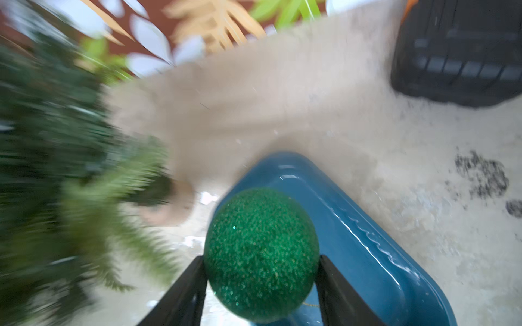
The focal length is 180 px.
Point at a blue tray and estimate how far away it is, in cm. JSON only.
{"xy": [397, 289], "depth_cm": 21.5}
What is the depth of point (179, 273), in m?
0.10
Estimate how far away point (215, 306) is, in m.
0.27
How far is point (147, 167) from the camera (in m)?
0.14
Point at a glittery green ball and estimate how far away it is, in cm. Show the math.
Pixel: (261, 243)
Edges: (207, 233), (315, 276)
Size in pixels = √((315 − 207)² + (276 − 233)²) = 116 px
Physical size ≈ 5.3 cm
Distance = focal length × physical size ÷ size in pixels = 180 × 5.3 ÷ 116 = 8.2 cm
